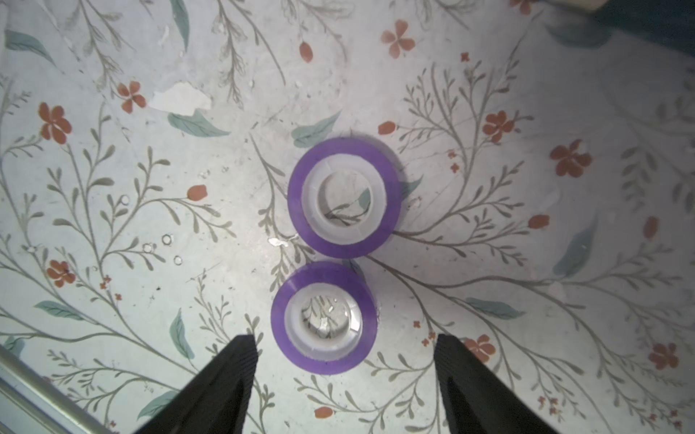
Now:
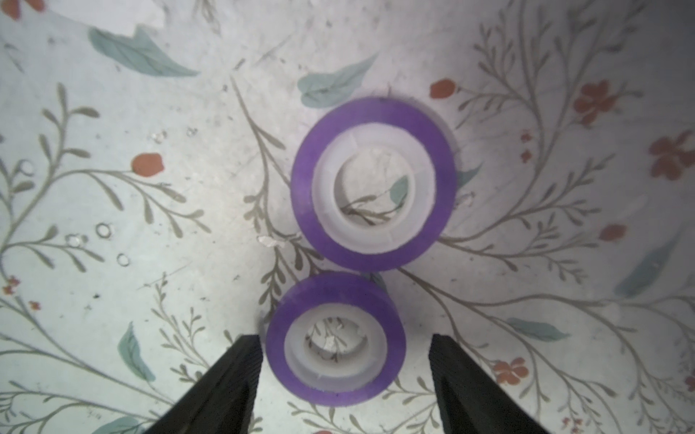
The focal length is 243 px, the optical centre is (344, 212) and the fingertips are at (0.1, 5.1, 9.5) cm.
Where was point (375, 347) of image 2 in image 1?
[355, 322]
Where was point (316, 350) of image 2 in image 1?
[314, 330]
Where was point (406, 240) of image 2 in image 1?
[370, 233]
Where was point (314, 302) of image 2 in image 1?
[304, 283]
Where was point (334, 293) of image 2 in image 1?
[319, 275]
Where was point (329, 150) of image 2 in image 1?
[312, 173]
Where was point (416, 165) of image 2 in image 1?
[371, 180]
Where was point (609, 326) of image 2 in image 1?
[558, 303]
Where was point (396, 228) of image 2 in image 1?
[363, 225]
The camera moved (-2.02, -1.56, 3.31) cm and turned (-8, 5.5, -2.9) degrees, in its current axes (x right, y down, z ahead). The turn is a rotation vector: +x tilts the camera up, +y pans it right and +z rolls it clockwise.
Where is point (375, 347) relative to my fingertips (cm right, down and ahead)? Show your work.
Match in image 1: (355, 322)
Lens distortion: small
With the camera's turn undone = (355, 322) rotated by (8, -5.5, 2.9) degrees = (327, 283)
Disparity in y = 283 - 347 = -64 px
Pixels from centre = 283 - 212 = 71 px
Depth = (focal length * move down - pixels from centre * move ahead) / disparity = (243 * (-1.56) - 71 * 3.31) / (-64) = (-379.08 - 235.01) / (-64) = -614.09 / (-64) = 9.6 cm
Right of the camera ≈ 1.2 cm
Down from the camera ≈ 5.0 cm
Offset = (right, down, depth) - fingertips = (1.2, 5.0, 9.6) - (0.1, 5.1, 9.5) = (1.1, -0.1, 0.1) cm
Would closing now pinch that exact spot? yes
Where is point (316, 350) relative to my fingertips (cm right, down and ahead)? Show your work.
Match in image 1: (314, 330)
Lens distortion: small
With the camera's turn undone = (314, 330) rotated by (8, -5.5, 2.9) degrees = (287, 290)
Disparity in y = 290 - 350 = -60 px
Pixels from centre = 290 - 212 = 78 px
Depth = (focal length * move down - pixels from centre * move ahead) / disparity = (243 * (-1.56) - 78 * 3.31) / (-60) = (-379.08 - 258.18) / (-60) = -637.26 / (-60) = 10.6 cm
Right of the camera ≈ -1.2 cm
Down from the camera ≈ 5.6 cm
Offset = (right, down, depth) - fingertips = (-1.2, 5.6, 10.6) - (0.1, 5.1, 9.5) = (-1.3, 0.5, 1.1) cm
Would closing now pinch that exact spot? maybe
